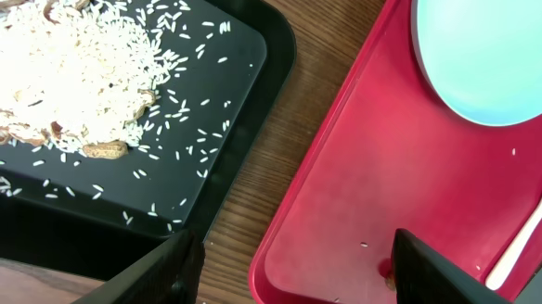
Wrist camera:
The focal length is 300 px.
The approach depth from the fingertips to the red tray at 406,168 is about 15.0 cm.
Of the small pale blue-white bowl at 504,20 and the black tray at 57,238, the fingertips are closer to the black tray.
Seen from the wrist camera, the red tray at 406,168 is offset from the fingertips by 9.5 cm right.
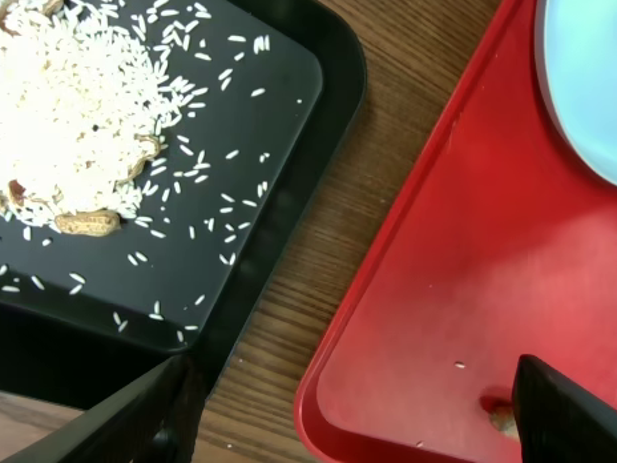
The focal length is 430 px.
The approach depth from the fingertips to the red tray at 531,261 is about 15.1 cm.
Seen from the wrist camera, the red tray at 531,261 is offset from the fingertips by 10.4 cm right.
